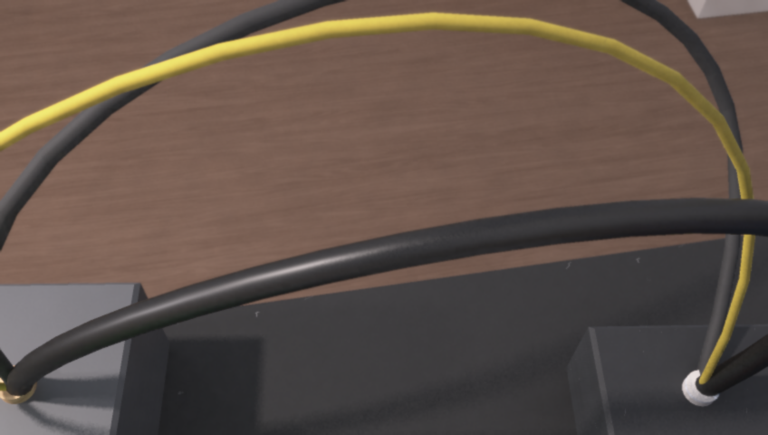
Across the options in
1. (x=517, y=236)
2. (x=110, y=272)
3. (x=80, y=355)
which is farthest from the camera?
(x=110, y=272)

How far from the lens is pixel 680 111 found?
1422 millimetres

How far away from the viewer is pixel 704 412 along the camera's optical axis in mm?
339

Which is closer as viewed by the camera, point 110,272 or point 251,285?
point 251,285

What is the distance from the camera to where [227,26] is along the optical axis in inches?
8.90

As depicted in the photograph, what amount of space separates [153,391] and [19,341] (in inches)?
2.61

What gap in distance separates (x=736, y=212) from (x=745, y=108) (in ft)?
4.405

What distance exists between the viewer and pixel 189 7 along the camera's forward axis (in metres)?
1.540

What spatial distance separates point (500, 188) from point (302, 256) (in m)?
1.113

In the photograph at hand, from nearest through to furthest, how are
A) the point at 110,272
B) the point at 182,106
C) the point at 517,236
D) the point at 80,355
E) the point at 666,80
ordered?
the point at 666,80
the point at 517,236
the point at 80,355
the point at 110,272
the point at 182,106

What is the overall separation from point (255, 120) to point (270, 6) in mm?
1181

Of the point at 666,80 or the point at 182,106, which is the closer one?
the point at 666,80

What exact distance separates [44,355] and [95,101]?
14.3 centimetres

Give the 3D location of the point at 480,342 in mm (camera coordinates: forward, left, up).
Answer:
(410, -50, -64)

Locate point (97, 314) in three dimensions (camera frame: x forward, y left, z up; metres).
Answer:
(0.339, 0.122, -0.041)

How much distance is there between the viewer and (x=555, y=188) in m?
1.323

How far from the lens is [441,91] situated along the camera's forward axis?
1.434 meters

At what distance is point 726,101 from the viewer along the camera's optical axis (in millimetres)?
327

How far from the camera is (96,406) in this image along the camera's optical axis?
317mm

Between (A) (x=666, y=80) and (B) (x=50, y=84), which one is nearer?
(A) (x=666, y=80)

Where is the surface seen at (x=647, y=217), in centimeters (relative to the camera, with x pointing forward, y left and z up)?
(21.7, -7.2, 0.0)

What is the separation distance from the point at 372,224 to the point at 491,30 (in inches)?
43.64

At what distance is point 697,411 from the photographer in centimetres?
33.9
